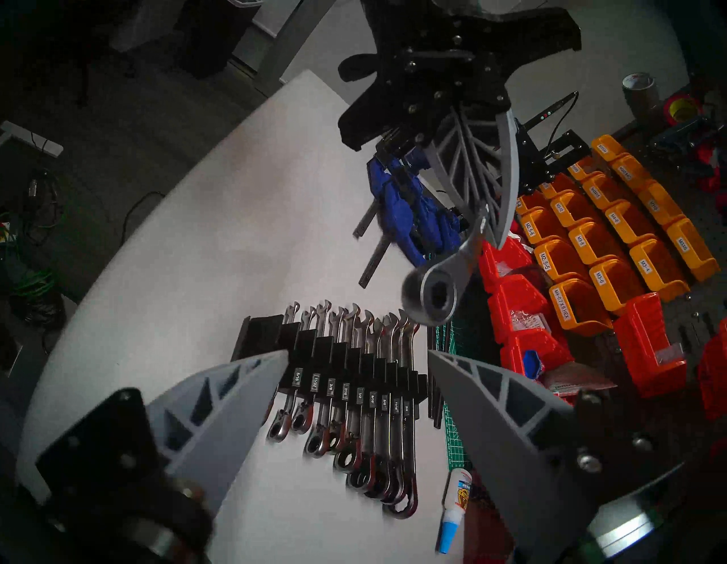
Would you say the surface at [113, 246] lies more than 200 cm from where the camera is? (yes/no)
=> no
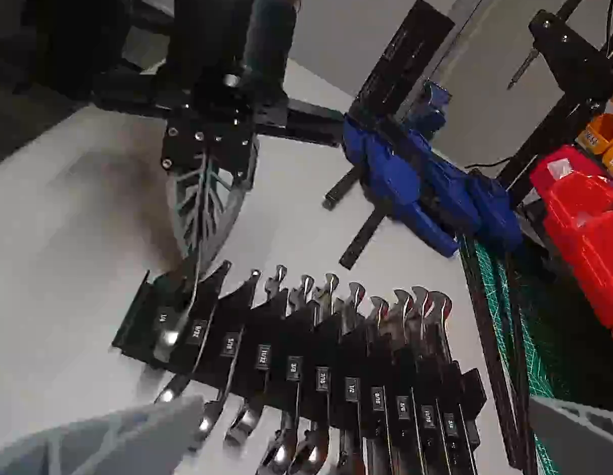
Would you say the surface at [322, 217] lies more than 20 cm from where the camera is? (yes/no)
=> yes
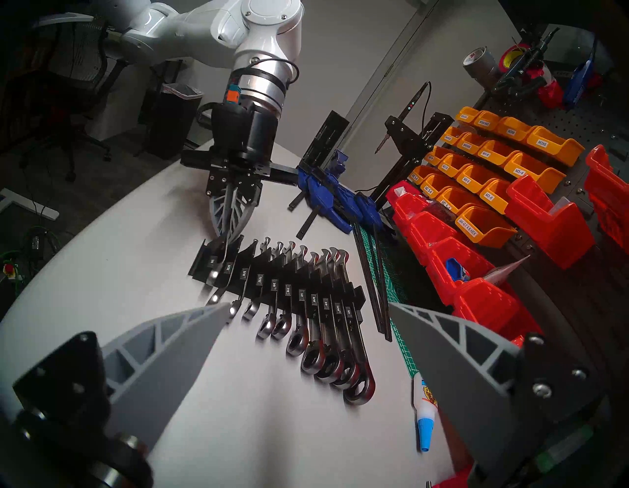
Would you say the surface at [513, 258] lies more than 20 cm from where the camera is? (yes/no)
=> yes
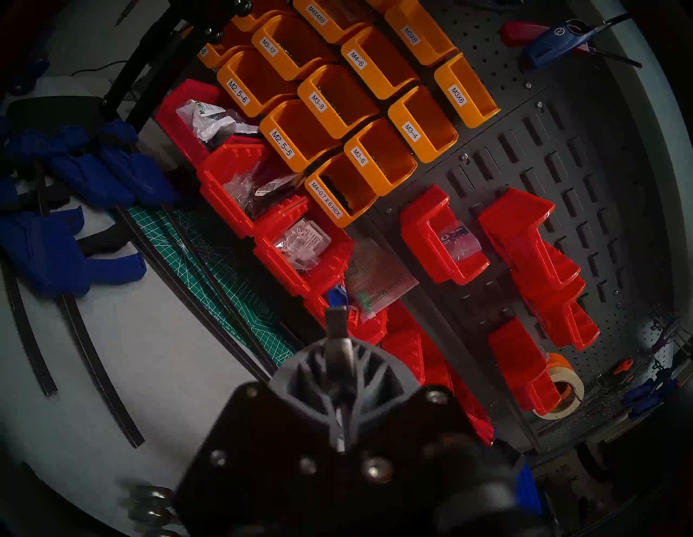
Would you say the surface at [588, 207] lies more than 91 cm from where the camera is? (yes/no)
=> no
